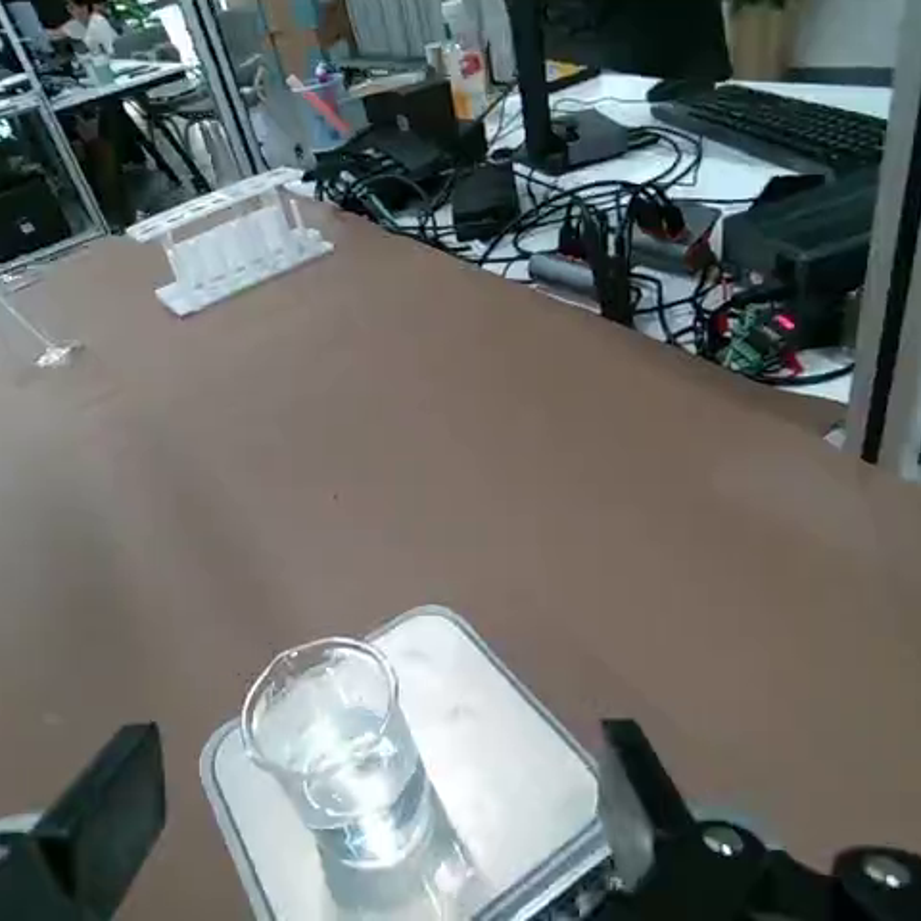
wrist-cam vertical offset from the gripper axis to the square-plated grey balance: Down by 10.5 cm.
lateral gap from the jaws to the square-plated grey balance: Right by 4.3 cm.
